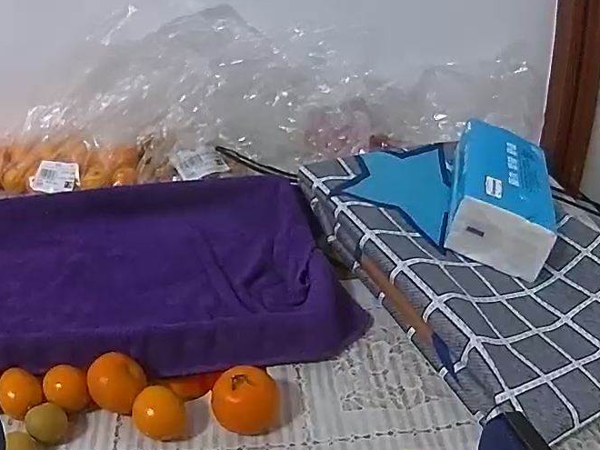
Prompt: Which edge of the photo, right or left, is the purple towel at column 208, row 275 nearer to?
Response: left

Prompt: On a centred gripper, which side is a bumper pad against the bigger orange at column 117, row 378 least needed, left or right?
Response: right

